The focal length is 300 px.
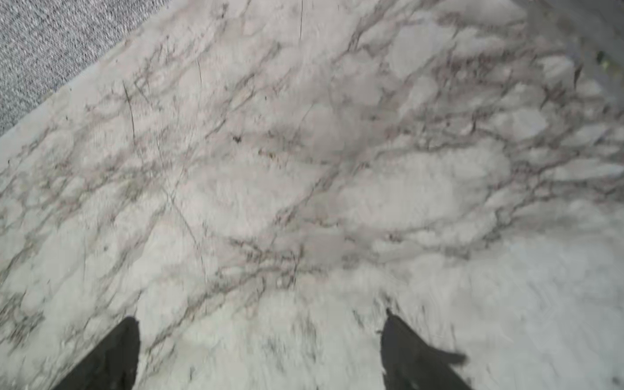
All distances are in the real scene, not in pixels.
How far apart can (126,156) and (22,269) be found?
0.668 ft

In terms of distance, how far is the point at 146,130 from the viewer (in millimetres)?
335

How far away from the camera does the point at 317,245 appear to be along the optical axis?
25.5 centimetres

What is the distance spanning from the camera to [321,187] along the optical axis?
0.869 ft

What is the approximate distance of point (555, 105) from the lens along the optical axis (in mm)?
235

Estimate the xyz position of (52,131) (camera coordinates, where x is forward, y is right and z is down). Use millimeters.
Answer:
(385, -393, -88)

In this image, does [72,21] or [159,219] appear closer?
[159,219]

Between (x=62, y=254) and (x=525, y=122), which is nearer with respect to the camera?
(x=525, y=122)

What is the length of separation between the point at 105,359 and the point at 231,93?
0.284m

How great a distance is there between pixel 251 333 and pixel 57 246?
0.932 feet

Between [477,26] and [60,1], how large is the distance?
467mm

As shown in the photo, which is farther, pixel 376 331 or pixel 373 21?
pixel 373 21

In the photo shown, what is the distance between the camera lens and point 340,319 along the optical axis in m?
0.240

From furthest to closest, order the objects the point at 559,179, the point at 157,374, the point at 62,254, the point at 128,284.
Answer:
1. the point at 62,254
2. the point at 128,284
3. the point at 157,374
4. the point at 559,179

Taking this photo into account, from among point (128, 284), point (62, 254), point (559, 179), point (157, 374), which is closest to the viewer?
point (559, 179)

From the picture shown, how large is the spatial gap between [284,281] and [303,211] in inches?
2.26

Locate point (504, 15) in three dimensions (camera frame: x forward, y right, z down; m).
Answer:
(0.257, 0.151, -0.135)

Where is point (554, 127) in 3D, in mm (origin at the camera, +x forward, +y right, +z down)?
(232, 163, -45)

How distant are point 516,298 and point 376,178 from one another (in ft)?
0.364

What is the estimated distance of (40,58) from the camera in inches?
14.11

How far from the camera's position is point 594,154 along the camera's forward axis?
22.4 cm

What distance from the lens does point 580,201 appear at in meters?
0.221

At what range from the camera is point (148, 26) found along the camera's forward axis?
0.375 meters
